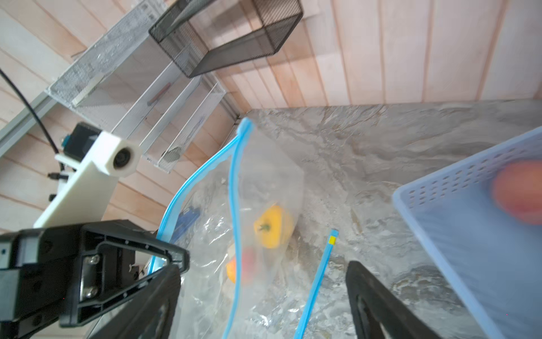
Distance of the blue basket seen at x=484, y=249 from the lens? -> 10.0 in
Must the end effector translate rightward to align with the blue basket seen at x=484, y=249? Return a boolean. -> true
